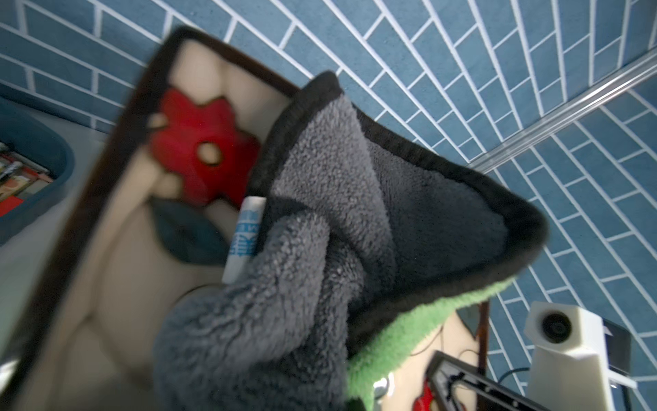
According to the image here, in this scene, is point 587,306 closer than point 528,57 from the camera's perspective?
No

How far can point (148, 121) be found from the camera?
0.299 feet

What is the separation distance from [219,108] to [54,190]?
33.8cm

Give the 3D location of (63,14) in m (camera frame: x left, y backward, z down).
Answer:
(0.279, -0.249, -0.205)

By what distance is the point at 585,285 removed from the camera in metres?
0.466

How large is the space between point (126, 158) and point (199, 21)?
289 millimetres

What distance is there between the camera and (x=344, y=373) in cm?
6.1

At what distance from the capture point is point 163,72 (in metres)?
0.094

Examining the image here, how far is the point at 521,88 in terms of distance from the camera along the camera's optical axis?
17.78 inches

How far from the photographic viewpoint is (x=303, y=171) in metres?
0.086

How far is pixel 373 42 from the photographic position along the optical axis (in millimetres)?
334

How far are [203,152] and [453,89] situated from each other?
0.481 metres

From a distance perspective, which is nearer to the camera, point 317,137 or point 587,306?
point 317,137

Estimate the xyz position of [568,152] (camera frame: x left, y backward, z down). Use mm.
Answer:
(-559, -521, -136)

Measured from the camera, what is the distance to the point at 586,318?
0.469 ft

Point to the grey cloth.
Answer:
[319, 213]

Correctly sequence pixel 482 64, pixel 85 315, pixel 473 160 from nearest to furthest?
1. pixel 85 315
2. pixel 482 64
3. pixel 473 160

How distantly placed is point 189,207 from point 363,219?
71 millimetres
